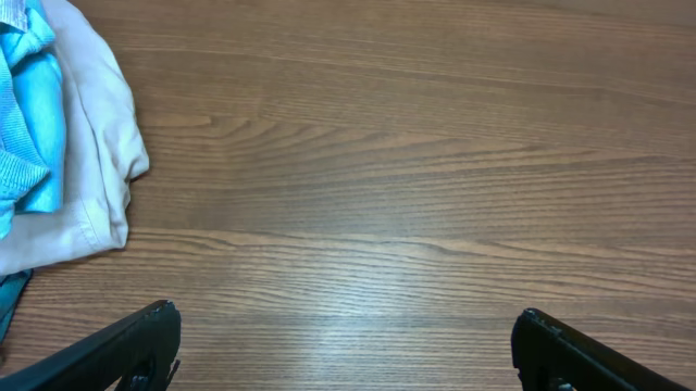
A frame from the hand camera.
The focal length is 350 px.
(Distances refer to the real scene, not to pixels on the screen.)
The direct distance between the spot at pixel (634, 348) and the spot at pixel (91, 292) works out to 47.6 centimeters.
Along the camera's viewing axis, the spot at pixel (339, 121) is 38.1 centimeters out.
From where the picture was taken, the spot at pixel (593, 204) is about 38.6 centimeters away.
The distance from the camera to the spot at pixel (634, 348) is 32.5 centimeters.
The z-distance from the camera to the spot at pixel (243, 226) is 31.8 centimeters.
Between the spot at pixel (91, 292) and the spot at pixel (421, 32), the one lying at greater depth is the spot at pixel (421, 32).
